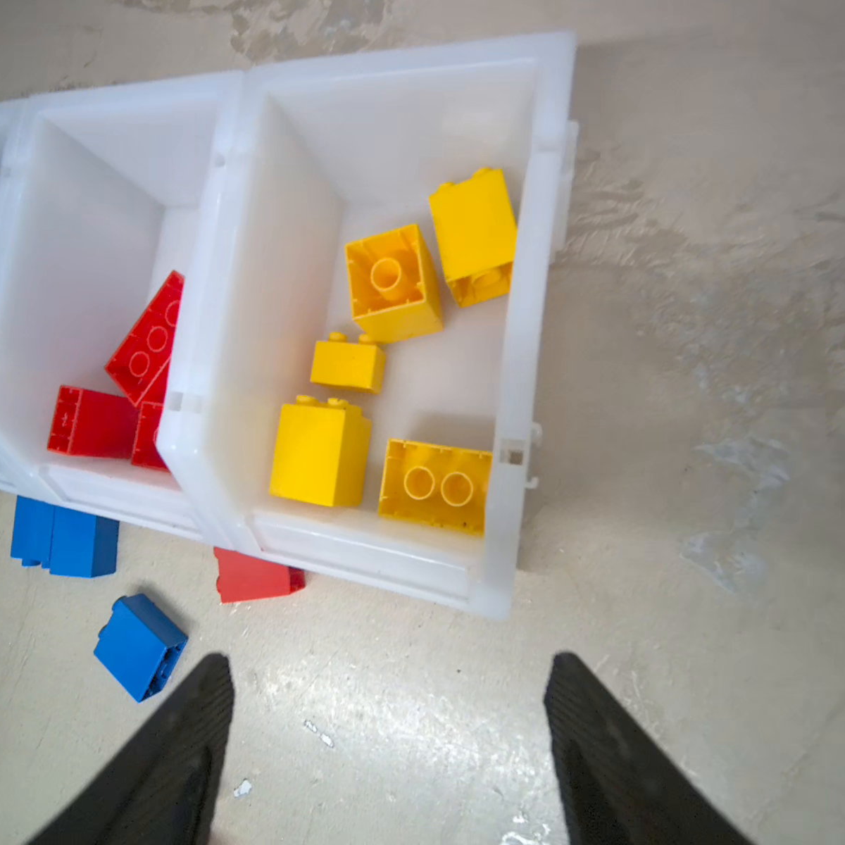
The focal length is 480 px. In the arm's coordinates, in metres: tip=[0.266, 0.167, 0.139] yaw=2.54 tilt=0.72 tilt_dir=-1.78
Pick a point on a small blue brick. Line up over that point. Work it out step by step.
Small blue brick: pixel (141, 643)
Going straight down, the gripper lands at: (461, 606)
Gap right in the picture ~ -0.172 m
Gap up in the picture ~ -0.029 m
Picture right, in the arm's axes = (cos(yaw), sin(yaw)) = (cos(2.54), sin(2.54)) = (-0.824, 0.566)
Picture up, in the arm's axes = (-sin(yaw), cos(yaw)) = (-0.566, -0.824)
Move = gap right * picture right + gap up * picture up = -0.172 * (-0.824, 0.566) + (-0.029) * (-0.566, -0.824) = (0.158, -0.073) m
New position = tip + move = (0.266, 0.167) + (0.158, -0.073) = (0.424, 0.094) m
Distance to move = sqrt(0.158**2 + (-0.073)**2) = 0.174 m
Lined up to begin with (within 0.02 m)? 0.174 >= 0.02, so no
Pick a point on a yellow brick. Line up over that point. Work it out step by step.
Yellow brick: pixel (324, 432)
Going straight down, the gripper lands at: (461, 606)
Gap right in the picture ~ -0.056 m
Gap up in the picture ~ 0.064 m
Picture right, in the arm's axes = (cos(yaw), sin(yaw)) = (cos(2.54), sin(2.54)) = (-0.824, 0.566)
Picture up, in the arm's axes = (-sin(yaw), cos(yaw)) = (-0.566, -0.824)
Move = gap right * picture right + gap up * picture up = -0.056 * (-0.824, 0.566) + 0.064 * (-0.566, -0.824) = (0.010, -0.084) m
New position = tip + move = (0.266, 0.167) + (0.010, -0.084) = (0.276, 0.083) m
Distance to move = sqrt(0.010**2 + (-0.084)**2) = 0.085 m
Lined up to begin with (within 0.02 m)? 0.085 >= 0.02, so no
